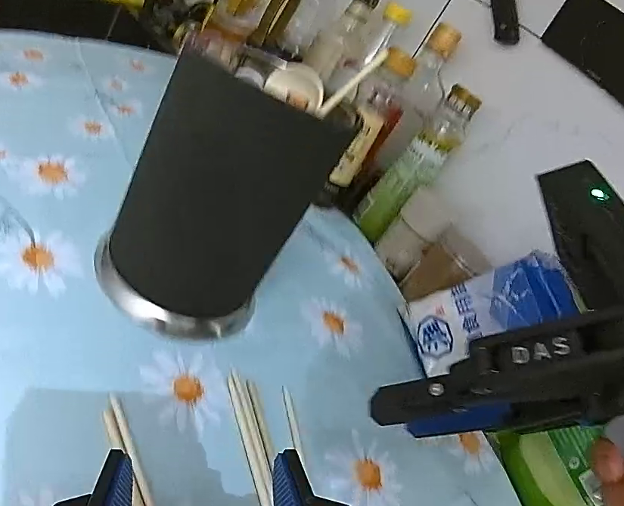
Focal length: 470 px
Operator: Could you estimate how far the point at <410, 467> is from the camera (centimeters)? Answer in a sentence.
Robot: I'd say 31.2 cm.
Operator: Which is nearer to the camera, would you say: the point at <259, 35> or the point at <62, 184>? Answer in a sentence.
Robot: The point at <62, 184> is nearer.
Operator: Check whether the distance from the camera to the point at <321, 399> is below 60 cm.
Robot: Yes.
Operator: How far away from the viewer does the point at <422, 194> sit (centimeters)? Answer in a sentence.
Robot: It's about 47.0 cm away.
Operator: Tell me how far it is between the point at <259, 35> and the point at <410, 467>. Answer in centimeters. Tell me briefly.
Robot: Around 56.2 cm.
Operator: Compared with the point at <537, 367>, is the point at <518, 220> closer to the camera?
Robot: No.
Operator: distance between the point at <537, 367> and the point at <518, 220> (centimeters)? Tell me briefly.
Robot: roughly 34.3 cm
